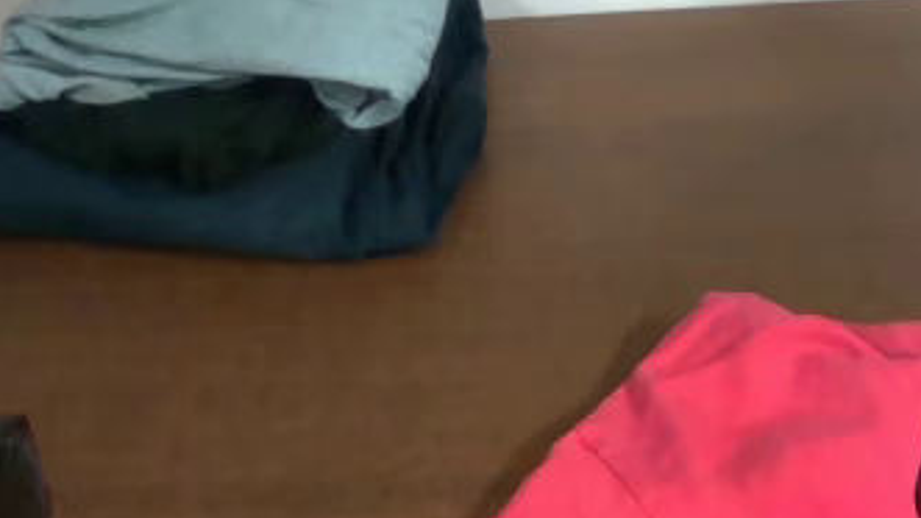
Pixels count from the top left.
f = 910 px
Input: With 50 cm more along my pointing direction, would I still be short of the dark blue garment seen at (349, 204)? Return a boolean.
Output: false
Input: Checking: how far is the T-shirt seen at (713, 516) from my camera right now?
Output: 26.5 cm, roughly.
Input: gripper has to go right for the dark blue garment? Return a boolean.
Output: false
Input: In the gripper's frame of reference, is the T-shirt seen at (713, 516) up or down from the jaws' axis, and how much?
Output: Go 14.4 cm down.
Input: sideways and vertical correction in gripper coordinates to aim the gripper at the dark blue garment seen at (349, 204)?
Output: Move 6.1 cm left and 12.9 cm down.
